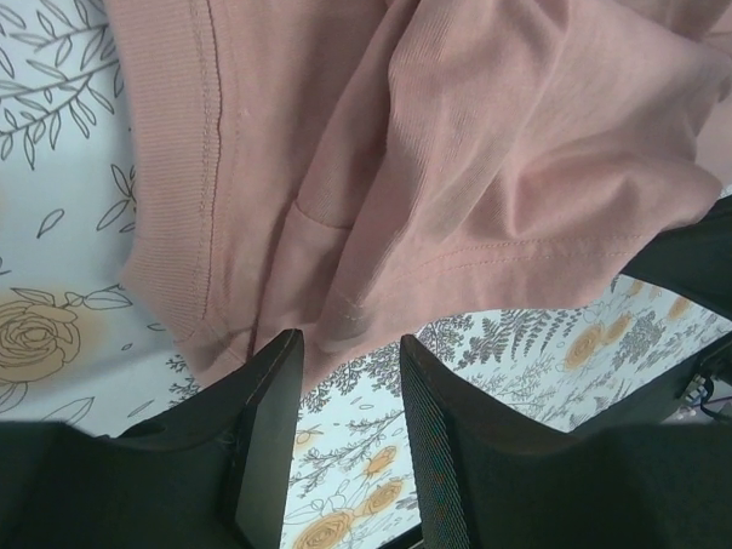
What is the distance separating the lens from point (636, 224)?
0.17m

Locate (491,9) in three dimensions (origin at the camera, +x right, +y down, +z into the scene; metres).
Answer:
(0.027, -0.057, 0.103)

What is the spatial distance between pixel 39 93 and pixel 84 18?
18 mm

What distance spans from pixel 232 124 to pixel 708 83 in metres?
0.19

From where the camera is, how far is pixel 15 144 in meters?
0.10

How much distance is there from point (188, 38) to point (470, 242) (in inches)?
4.16

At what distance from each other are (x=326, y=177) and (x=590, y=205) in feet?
0.32

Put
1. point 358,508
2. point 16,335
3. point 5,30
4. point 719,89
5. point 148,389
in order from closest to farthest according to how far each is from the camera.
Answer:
point 5,30
point 16,335
point 148,389
point 719,89
point 358,508

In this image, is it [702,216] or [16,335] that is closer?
[16,335]

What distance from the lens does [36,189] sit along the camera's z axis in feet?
0.34

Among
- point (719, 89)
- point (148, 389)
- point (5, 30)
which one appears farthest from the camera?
point (719, 89)

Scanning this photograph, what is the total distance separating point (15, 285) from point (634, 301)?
36.7 cm

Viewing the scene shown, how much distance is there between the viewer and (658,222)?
16.8 cm

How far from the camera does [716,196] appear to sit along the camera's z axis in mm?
173

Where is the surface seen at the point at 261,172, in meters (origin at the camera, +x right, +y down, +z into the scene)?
(-0.029, -0.028, 0.132)

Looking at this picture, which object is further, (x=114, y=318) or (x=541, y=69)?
(x=114, y=318)

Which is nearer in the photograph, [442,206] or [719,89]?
[442,206]

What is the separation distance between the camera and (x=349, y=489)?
25.2 cm

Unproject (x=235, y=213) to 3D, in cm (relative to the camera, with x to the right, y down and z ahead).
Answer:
(-3.7, -1.7, 13.4)

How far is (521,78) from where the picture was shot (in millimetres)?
106

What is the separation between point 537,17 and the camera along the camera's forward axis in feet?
0.34

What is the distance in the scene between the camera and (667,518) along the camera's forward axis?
0.095 feet

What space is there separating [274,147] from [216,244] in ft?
0.10
